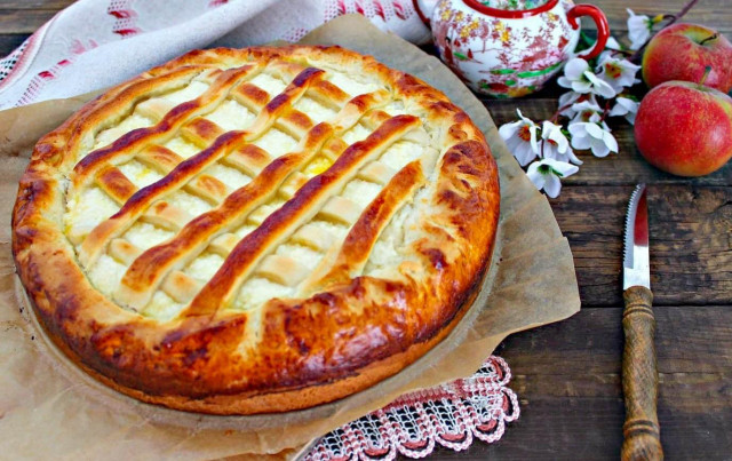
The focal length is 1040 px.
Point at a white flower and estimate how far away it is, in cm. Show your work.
Position in the image: (520, 138)
Edges: (516, 110), (527, 164)
Size in the image = sqrt((527 - 516)^2 + (164 - 110)^2) = 55 px
True size ≈ 3.8 cm
Distance from the camera = focal length * true size / size in the image = 1040 * 3.8 / 55 = 71.9 cm
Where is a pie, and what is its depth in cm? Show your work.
Position in the image: (256, 228)
Edges: (16, 259), (496, 197)
Size in the image = sqrt((496 - 16)^2 + (259 - 197)^2) = 484 px
True size ≈ 27.3 cm
Distance from the camera = focal length * true size / size in the image = 1040 * 27.3 / 484 = 58.7 cm
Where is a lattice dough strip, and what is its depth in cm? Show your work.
Position in the image: (247, 201)
Edges: (121, 300), (382, 94)
Size in the image = sqrt((382 - 121)^2 + (300 - 94)^2) = 333 px
True size ≈ 18.8 cm
Distance from the camera = focal length * true size / size in the image = 1040 * 18.8 / 333 = 58.7 cm
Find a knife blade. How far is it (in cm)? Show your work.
Position in the image: (637, 241)
Edges: (634, 285), (639, 184)
Size in the image = sqrt((639 - 634)^2 + (285 - 184)^2) = 101 px
True size ≈ 6.3 cm
Distance from the camera = focal length * true size / size in the image = 1040 * 6.3 / 101 = 64.9 cm
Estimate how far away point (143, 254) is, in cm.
56.3
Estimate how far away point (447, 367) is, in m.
0.576
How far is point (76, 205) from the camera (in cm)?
61.1
